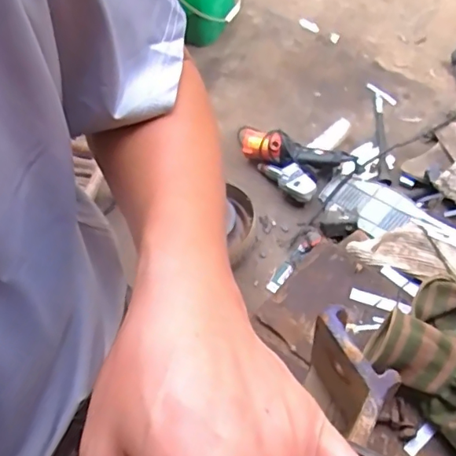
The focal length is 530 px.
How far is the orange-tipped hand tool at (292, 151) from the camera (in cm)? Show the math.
Opposite edges: (240, 147), (356, 159)
Real size across the view ≈ 37.2 cm
Size in the image = √((356 - 240)² + (159 - 147)²) = 117 px
Depth = focal length × real size / size in the image = 530 × 37.2 / 117 = 168.5 cm
